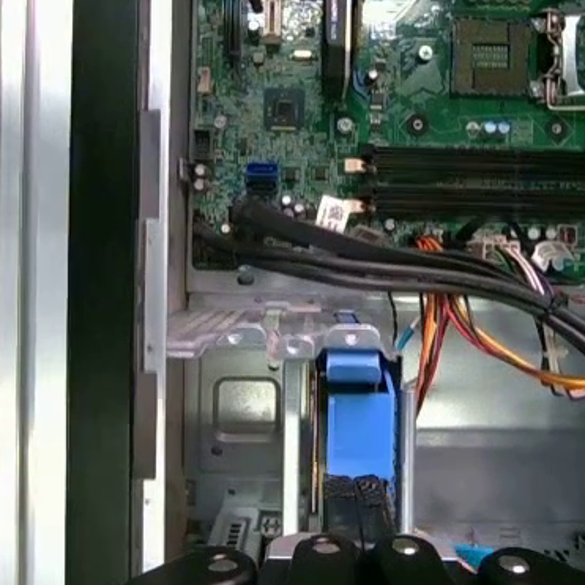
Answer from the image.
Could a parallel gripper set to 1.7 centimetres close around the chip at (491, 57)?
nope
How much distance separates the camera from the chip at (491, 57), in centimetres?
33.4 centimetres.
